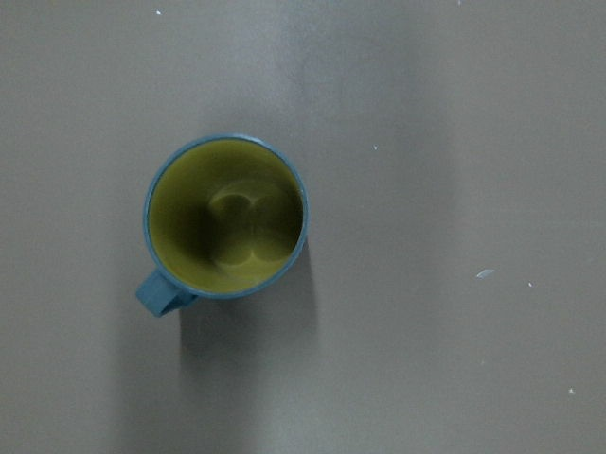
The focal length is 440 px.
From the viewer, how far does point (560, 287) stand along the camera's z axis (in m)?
0.307

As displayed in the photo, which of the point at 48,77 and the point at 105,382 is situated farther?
the point at 48,77

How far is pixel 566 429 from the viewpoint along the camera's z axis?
0.298 meters

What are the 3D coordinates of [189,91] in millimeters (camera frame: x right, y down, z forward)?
(-85, -100, 325)

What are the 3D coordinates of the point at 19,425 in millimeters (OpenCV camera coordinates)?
(-200, 140, 305)

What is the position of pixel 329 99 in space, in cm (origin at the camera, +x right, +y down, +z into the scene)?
(1.9, -9.3, 32.3)

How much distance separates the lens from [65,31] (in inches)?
13.02

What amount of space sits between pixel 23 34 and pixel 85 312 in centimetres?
21.6

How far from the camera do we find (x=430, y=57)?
1.066 ft

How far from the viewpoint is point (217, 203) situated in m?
0.309

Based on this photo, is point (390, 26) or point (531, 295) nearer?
point (531, 295)

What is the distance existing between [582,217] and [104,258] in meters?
0.343

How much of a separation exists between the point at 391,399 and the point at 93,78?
31.8 cm

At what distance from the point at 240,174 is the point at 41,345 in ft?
0.624

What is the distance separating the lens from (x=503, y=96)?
0.322 m

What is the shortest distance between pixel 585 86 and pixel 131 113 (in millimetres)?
336

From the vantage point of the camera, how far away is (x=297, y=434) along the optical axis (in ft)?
0.988

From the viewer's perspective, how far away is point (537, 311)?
1.003 feet

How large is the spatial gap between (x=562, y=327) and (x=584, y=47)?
0.207 metres

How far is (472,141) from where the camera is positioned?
319 mm
